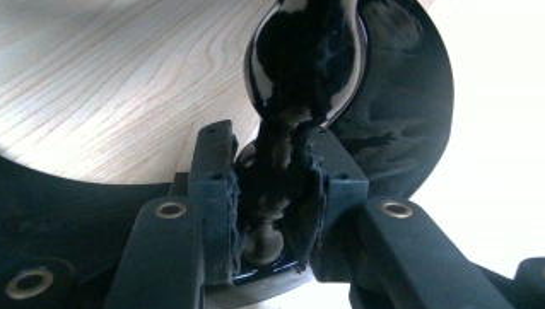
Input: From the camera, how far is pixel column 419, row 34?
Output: 0.189 m
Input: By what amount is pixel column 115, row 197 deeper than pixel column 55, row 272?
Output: 0.055 m
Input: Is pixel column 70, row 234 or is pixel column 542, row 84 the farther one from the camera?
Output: Pixel column 542, row 84
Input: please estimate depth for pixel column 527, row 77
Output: 0.196 m
